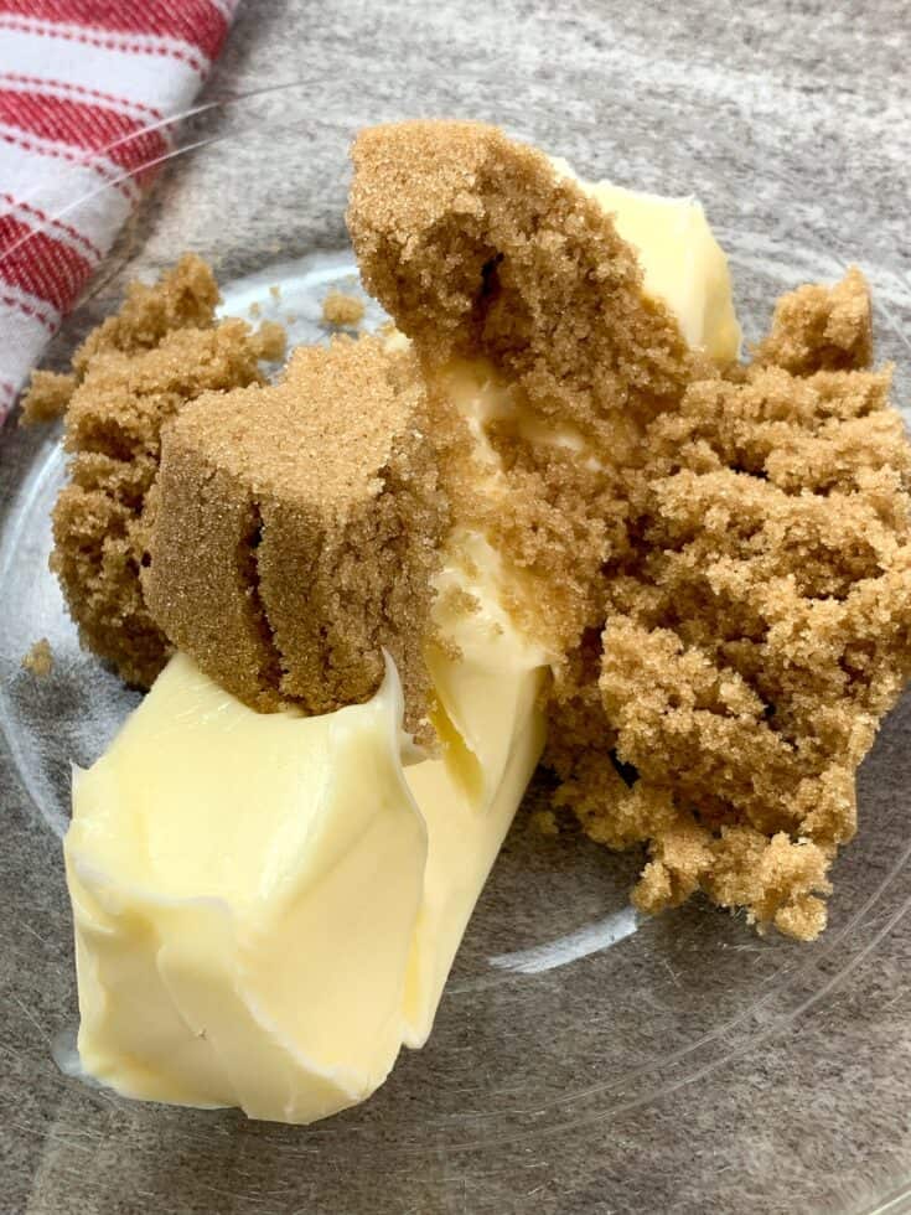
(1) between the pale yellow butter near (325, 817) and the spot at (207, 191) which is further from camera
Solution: spot at (207, 191)
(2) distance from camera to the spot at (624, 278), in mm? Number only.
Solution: 213
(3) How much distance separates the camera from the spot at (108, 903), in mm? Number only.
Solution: 183
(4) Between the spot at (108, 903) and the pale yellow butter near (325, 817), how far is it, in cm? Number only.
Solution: 2.3
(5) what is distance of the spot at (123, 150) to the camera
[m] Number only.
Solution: 0.267
